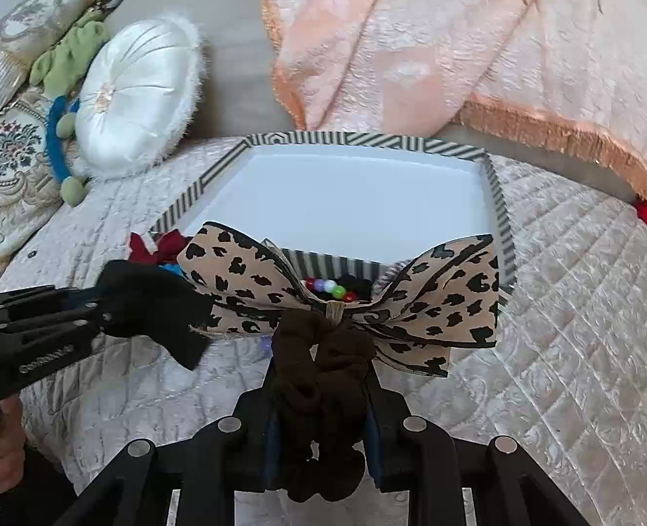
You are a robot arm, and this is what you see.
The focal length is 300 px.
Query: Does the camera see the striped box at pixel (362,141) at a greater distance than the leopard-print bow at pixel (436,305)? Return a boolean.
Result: True
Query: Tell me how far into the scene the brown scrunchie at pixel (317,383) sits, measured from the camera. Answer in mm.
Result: Depth: 92 millimetres.
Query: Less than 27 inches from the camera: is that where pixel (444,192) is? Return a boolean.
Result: True
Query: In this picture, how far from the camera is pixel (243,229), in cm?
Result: Estimated at 30.5 centimetres.
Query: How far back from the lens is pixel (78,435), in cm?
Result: 15.3 centimetres, roughly.
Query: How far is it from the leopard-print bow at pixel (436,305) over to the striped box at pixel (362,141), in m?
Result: Approximately 0.314 metres.
